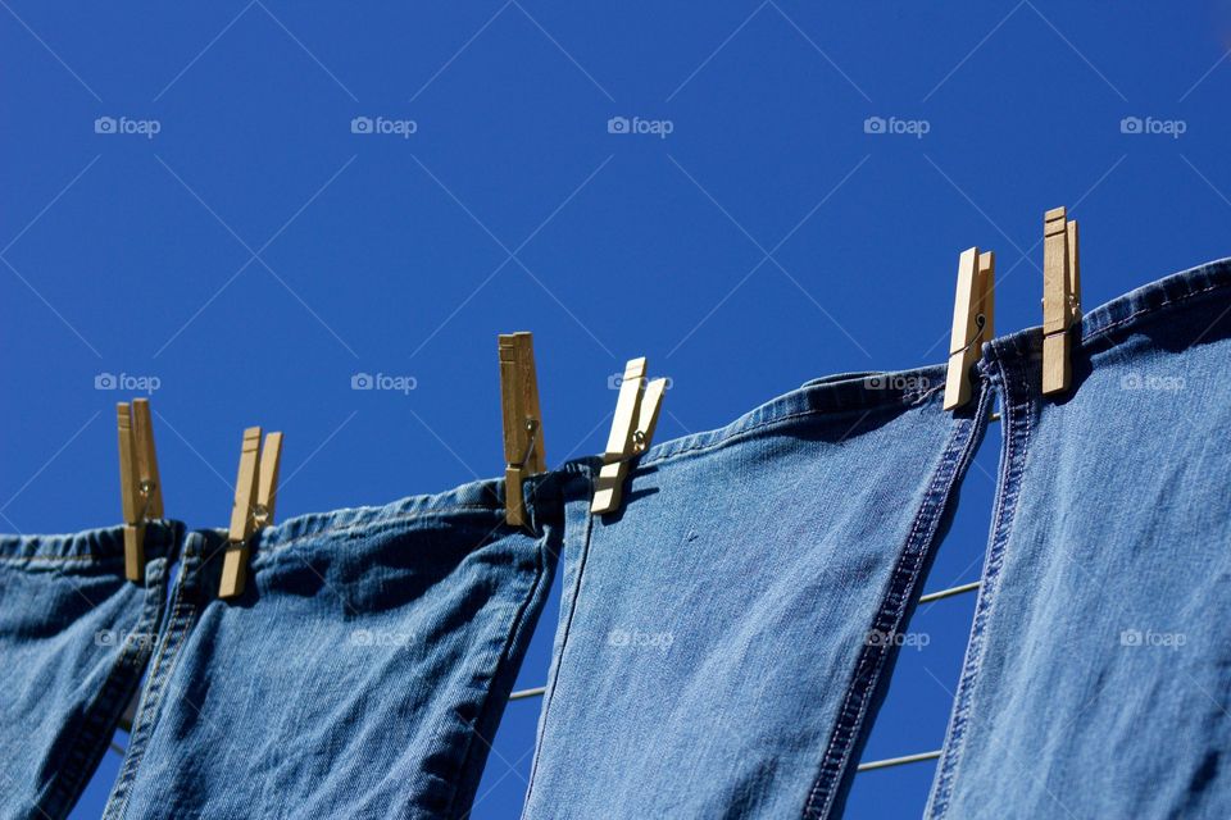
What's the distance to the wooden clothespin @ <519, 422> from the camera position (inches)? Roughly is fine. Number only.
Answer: 39
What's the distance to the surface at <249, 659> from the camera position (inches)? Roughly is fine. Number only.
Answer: 40
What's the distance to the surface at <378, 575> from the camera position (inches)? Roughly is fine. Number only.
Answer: 39
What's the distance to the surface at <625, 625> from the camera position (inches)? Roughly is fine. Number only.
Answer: 35
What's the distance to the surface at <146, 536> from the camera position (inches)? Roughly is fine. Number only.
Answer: 43
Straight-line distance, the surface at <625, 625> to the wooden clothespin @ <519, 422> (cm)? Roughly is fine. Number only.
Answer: 12
